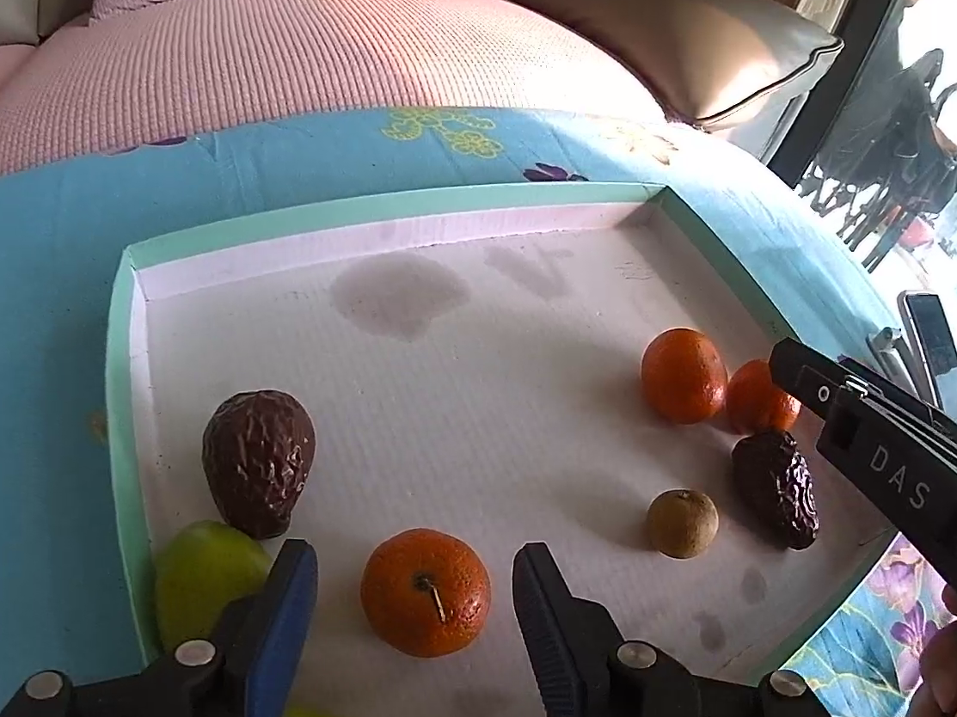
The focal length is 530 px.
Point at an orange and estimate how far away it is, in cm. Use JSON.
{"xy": [426, 590], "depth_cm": 13.0}
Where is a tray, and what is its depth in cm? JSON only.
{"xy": [460, 341], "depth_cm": 21.4}
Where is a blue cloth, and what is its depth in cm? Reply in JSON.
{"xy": [21, 539], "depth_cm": 14.6}
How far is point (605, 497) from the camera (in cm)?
18.5
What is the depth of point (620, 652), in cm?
7.5
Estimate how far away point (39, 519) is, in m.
0.151
